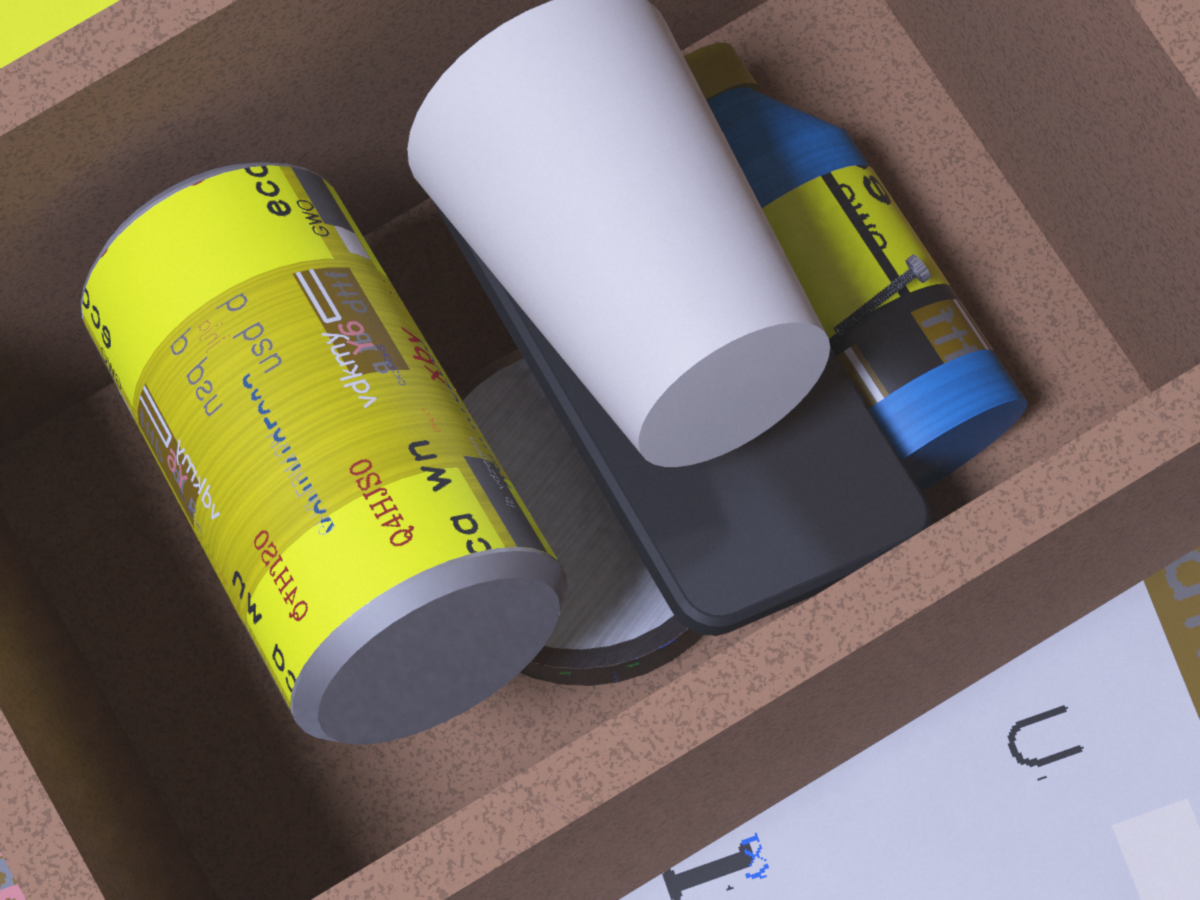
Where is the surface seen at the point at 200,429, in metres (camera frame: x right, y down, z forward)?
(-0.086, -0.004, 0.623)

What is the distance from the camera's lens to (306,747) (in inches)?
29.18

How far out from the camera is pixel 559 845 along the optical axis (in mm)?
585

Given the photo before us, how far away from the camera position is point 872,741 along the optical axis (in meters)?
0.728

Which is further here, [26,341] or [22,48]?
[22,48]

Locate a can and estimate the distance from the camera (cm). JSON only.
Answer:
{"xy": [320, 454], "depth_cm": 60.8}

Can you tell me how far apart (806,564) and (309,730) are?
123mm

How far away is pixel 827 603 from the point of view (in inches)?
22.56

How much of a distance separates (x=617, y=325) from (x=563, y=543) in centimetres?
11.2

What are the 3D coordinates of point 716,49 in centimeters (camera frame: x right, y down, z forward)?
(3.0, -10.3, 73.9)

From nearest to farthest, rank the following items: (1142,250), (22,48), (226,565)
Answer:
(226,565), (1142,250), (22,48)

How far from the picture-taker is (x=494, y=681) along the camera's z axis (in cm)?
64.0

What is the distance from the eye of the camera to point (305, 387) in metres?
0.616

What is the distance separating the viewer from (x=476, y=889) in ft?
1.888

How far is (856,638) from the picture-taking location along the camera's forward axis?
57.1 centimetres

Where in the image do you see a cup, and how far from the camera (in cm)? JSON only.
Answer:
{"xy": [622, 224], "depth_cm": 61.8}

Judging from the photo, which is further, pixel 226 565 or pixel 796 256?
pixel 796 256

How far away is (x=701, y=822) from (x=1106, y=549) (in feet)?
0.382

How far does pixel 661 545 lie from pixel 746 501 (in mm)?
24
